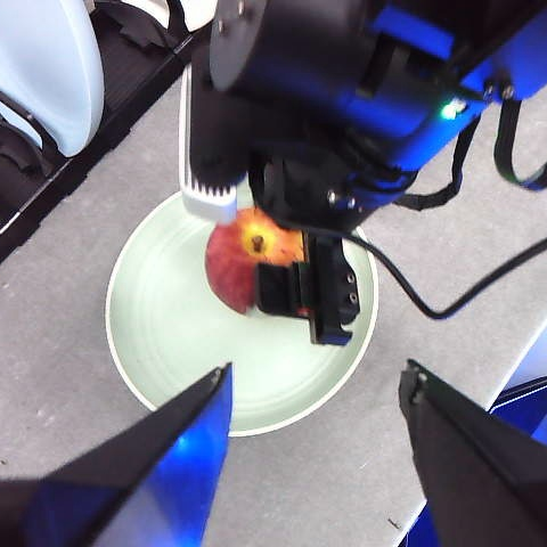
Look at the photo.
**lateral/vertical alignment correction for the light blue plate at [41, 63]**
left by 225 millimetres, up by 84 millimetres

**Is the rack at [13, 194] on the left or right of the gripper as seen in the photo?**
left

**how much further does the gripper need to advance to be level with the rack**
approximately 330 millimetres

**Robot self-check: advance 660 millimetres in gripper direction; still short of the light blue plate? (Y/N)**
N

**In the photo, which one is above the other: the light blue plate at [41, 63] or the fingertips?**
the light blue plate at [41, 63]

